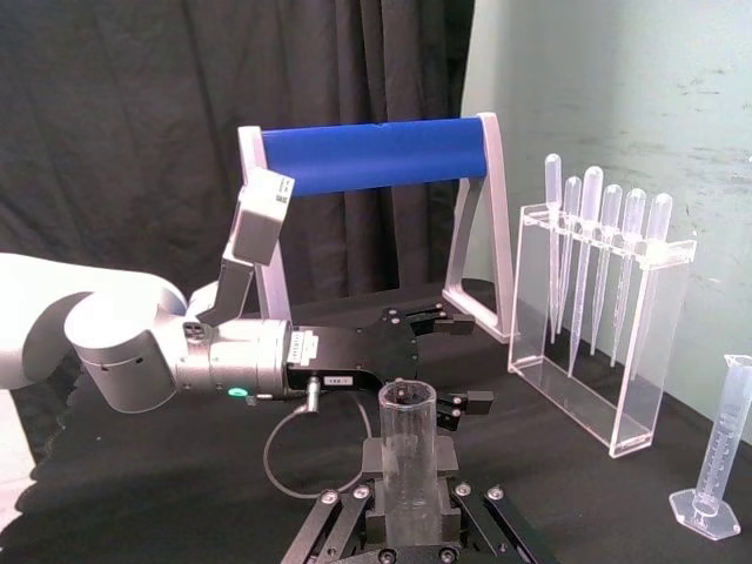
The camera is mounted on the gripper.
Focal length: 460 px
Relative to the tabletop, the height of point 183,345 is 0.142 m.
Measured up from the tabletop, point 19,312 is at 0.173 m.
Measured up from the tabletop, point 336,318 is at 0.000 m.
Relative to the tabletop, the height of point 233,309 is 0.173 m.
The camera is 0.299 m above the tabletop.
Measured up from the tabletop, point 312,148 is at 0.249 m.
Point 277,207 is 0.245 m above the tabletop.
